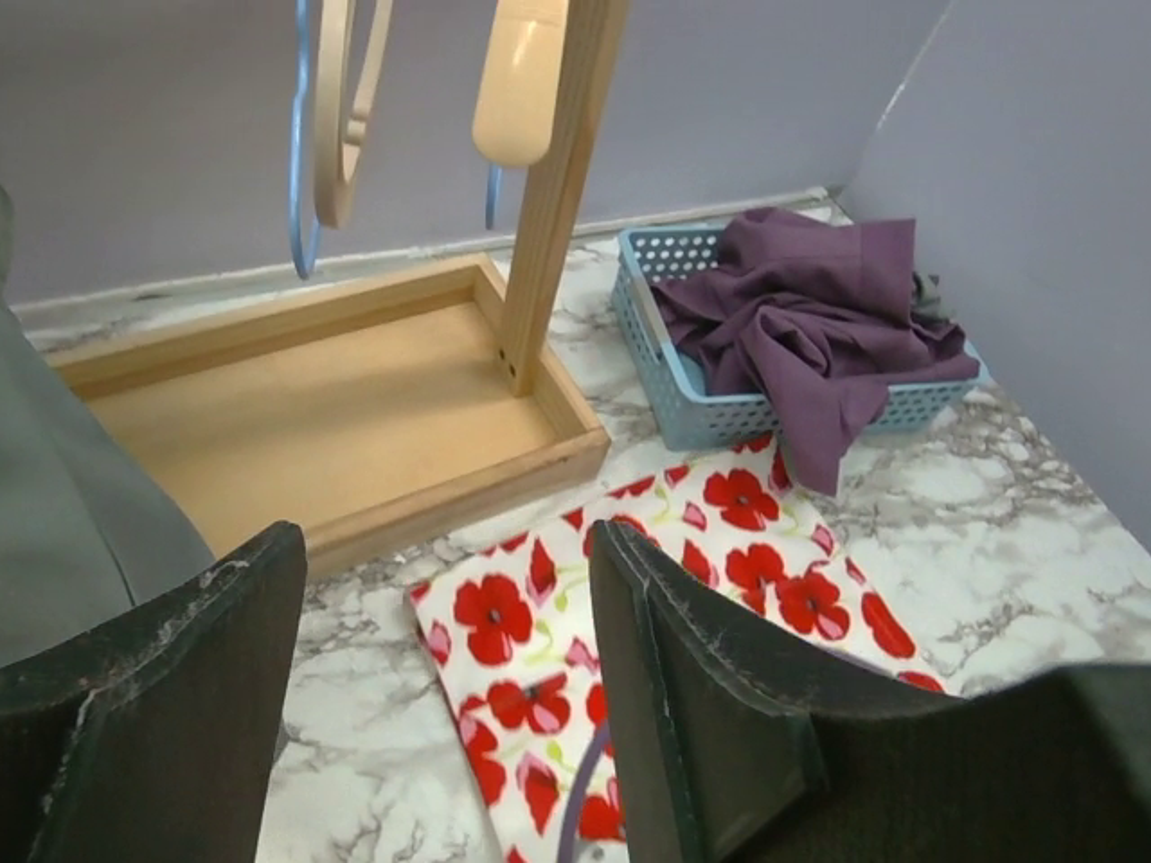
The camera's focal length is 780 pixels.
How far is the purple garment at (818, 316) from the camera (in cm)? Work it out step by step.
Actual size ≈ 20.0 cm
Edges: (737, 218), (887, 399)
Size in pixels = √((887 − 737)² + (399 − 218)²) = 235 px
Distance = focal length × actual size ÷ size in pixels = 780 × 20.0 ÷ 235 = 66.4 cm
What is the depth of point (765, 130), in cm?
85.8
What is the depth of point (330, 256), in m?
0.786
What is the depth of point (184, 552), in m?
0.270
